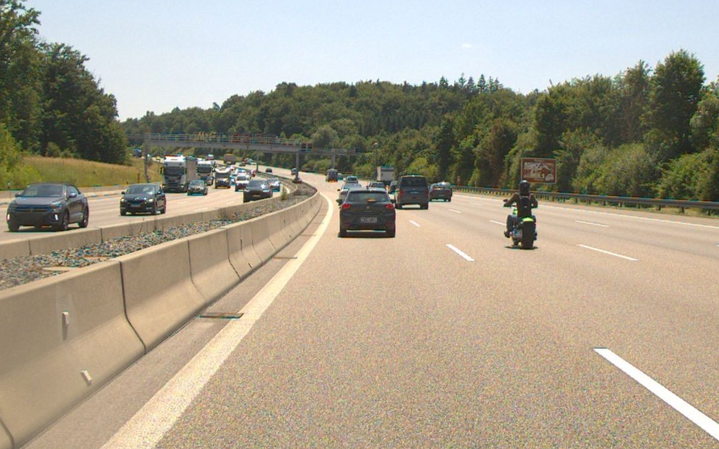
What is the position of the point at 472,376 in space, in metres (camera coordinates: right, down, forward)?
(0.90, 1.15, 8.41)

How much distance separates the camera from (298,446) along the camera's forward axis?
245 inches

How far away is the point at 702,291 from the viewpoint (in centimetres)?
1527

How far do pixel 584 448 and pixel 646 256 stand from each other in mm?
16988

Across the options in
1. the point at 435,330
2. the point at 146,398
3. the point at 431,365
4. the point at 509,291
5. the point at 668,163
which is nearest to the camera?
the point at 146,398

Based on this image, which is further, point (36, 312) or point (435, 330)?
point (435, 330)

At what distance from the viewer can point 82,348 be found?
793cm

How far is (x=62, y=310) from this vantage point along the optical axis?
758 centimetres

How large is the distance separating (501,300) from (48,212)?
24586 millimetres

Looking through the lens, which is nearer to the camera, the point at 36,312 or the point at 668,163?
the point at 36,312

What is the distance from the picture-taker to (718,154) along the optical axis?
213 ft

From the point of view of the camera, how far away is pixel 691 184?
6962 cm

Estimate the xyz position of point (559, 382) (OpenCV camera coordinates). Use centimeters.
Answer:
(156, 118, 825)

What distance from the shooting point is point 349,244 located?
87.5 ft

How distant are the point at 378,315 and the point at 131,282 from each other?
11.9 ft

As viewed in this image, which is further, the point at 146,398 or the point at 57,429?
the point at 146,398

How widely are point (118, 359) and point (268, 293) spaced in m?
6.40

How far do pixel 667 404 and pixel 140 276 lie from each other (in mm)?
5075

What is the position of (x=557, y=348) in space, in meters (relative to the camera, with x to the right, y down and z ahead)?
(1.87, 1.12, 9.96)

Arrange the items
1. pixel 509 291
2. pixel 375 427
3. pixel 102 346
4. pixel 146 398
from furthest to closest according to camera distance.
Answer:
pixel 509 291 > pixel 102 346 > pixel 146 398 > pixel 375 427

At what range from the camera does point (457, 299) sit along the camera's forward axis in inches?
561

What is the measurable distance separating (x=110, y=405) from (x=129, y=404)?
13 centimetres

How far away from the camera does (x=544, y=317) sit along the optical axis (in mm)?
12280
